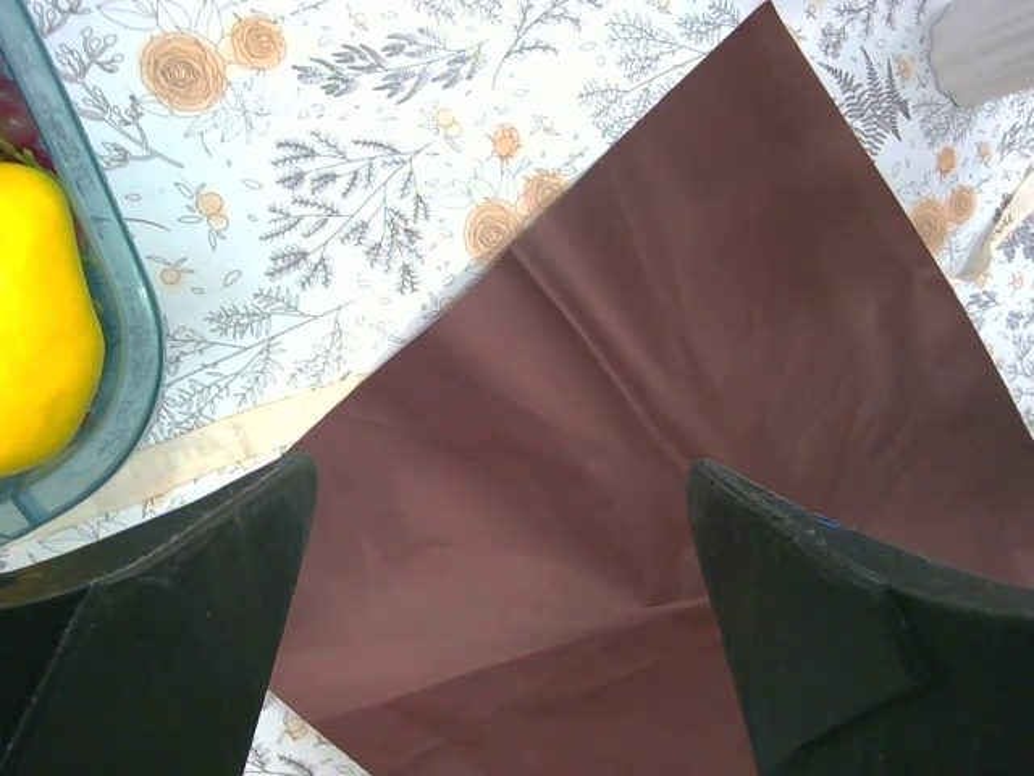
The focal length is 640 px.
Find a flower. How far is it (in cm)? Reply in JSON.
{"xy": [181, 65], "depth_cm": 31.8}
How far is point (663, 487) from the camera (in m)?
0.43
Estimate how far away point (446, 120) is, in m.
0.36
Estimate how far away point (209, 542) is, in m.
0.10
